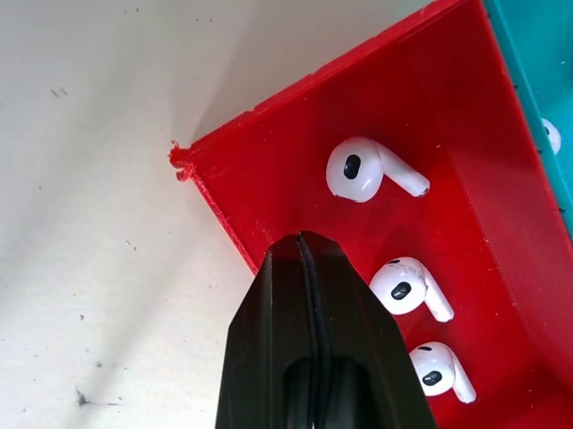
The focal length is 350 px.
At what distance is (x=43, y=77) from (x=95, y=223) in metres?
0.044

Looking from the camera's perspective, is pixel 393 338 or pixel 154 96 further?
pixel 154 96

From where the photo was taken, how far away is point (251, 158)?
4.09 inches

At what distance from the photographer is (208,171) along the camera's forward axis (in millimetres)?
104

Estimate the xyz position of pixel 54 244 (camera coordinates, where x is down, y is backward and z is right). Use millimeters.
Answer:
(9, -109, -71)

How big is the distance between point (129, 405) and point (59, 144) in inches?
3.60

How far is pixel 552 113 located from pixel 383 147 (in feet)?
0.238

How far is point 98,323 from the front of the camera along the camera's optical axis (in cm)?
11.7

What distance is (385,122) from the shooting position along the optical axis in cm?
11.0

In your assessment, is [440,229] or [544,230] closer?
[544,230]

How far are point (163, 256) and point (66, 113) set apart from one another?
0.051m

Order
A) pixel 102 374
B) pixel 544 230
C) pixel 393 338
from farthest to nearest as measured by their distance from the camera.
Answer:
pixel 102 374, pixel 544 230, pixel 393 338

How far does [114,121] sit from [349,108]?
0.229ft

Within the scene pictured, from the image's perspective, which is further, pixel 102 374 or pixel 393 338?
pixel 102 374

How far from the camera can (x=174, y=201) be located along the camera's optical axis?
0.110 meters

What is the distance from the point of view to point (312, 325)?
6.2 centimetres

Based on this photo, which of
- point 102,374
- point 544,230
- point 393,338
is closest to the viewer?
point 393,338

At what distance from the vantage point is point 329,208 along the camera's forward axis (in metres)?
0.114

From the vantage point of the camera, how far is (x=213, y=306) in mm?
119

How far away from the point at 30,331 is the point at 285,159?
0.327 feet

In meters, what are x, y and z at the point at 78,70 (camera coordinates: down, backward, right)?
(-0.041, -0.099, -0.058)

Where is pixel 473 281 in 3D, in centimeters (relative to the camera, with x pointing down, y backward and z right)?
(2.5, -13.0, 7.1)

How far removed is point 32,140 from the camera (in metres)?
0.101
